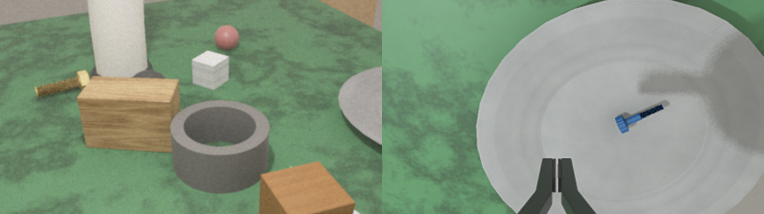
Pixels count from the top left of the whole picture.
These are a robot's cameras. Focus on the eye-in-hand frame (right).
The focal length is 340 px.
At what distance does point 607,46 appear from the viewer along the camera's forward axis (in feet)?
0.808

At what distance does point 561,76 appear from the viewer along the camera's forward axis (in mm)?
261

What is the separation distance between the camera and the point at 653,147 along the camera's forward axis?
29.8 cm

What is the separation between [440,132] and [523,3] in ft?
0.448

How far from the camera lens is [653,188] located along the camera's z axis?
321 millimetres

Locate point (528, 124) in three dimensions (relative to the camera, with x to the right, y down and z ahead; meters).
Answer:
(-0.037, 0.014, 0.281)

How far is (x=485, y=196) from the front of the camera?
1.088ft

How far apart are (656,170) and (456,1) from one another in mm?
217

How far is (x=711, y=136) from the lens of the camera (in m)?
0.290

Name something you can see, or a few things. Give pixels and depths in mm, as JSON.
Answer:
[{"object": "plate", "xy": [628, 78], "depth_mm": 265}, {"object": "bolt", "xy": [635, 118], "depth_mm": 272}]

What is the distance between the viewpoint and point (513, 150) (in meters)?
0.290

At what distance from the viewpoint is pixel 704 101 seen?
0.900 ft

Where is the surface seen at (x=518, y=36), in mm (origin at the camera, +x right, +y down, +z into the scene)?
(-41, -52, 252)
